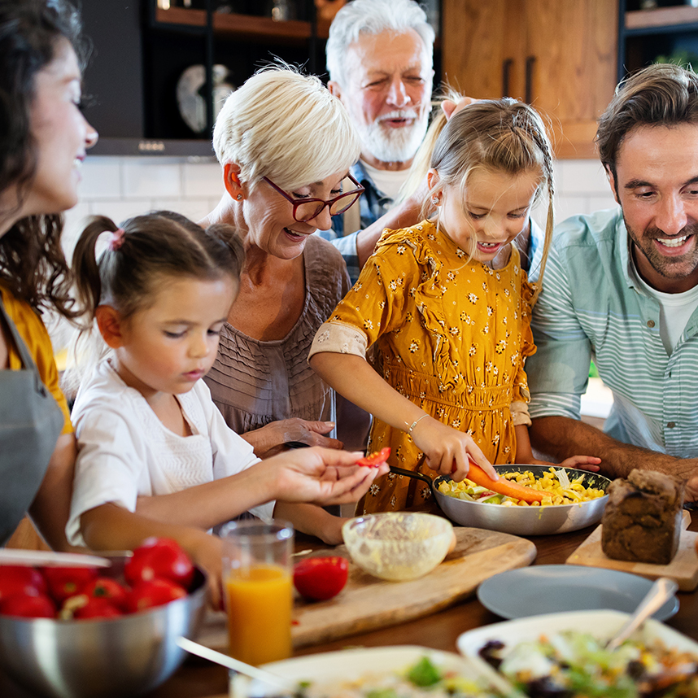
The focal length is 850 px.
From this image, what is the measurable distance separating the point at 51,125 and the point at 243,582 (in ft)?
2.20

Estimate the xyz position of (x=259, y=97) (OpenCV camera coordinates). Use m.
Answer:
(-0.19, -0.54, 1.80)

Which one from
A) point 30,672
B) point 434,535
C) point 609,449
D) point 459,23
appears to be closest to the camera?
point 30,672

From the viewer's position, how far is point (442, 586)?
1.21 metres

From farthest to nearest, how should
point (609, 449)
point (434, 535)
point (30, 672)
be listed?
point (609, 449) → point (434, 535) → point (30, 672)

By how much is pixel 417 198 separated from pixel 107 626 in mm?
1564

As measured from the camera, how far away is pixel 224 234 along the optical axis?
1590mm

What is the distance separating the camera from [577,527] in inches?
58.3

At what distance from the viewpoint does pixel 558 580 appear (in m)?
1.23

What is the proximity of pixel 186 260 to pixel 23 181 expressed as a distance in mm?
316

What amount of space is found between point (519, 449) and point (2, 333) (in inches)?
47.7

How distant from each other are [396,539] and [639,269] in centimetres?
116

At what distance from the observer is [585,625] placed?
1019 mm

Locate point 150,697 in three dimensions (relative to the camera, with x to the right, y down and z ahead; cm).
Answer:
(-22, 39, 96)

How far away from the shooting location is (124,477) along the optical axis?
1.28m

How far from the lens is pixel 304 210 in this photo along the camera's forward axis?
1809mm

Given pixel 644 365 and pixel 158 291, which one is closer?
pixel 158 291

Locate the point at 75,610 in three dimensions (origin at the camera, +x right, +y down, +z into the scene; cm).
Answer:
(-28, 27, 88)

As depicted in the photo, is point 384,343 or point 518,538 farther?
point 384,343

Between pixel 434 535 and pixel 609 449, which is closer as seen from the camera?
pixel 434 535

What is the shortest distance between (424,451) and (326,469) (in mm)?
317

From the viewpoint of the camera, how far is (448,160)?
1.86 m

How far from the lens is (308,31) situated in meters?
3.60
